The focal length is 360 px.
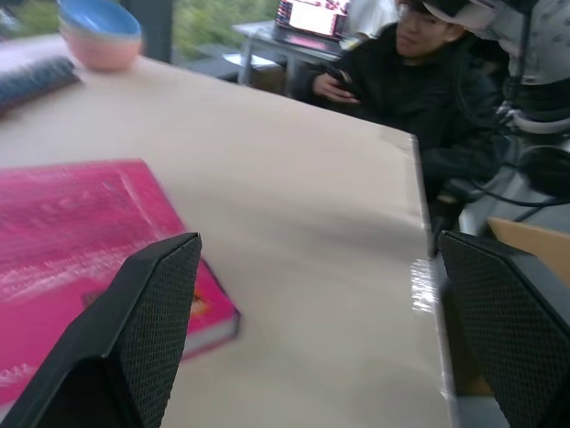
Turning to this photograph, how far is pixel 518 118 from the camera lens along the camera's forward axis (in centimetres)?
34.4

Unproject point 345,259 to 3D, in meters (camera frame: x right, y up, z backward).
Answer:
(0.059, -0.044, -0.349)

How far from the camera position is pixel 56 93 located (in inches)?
19.47

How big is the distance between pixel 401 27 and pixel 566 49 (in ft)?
2.336

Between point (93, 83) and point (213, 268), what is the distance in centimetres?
42.2

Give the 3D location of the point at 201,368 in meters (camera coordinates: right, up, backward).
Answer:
(-0.053, -0.099, -0.228)

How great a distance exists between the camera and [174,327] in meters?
0.080

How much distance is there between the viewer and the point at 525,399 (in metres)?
0.066

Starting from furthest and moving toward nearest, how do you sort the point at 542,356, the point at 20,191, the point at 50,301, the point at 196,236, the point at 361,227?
the point at 361,227 > the point at 20,191 > the point at 50,301 > the point at 196,236 > the point at 542,356

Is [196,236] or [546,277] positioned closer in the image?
[546,277]

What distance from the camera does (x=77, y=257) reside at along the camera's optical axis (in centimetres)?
24.9

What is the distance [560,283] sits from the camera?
68 mm

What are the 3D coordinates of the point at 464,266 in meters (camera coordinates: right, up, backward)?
(0.045, -0.013, -0.090)

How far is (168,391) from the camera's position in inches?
2.98

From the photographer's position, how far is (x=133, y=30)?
0.584 meters

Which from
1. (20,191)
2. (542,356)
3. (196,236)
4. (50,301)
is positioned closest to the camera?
(542,356)

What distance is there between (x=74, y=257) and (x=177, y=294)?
0.674ft

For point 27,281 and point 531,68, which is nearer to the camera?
point 27,281

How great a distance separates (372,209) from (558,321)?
0.380 metres

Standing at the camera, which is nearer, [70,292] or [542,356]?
[542,356]

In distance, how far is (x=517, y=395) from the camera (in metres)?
0.068

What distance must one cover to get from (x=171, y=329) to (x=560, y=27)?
34.3 centimetres

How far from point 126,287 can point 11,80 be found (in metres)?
0.523
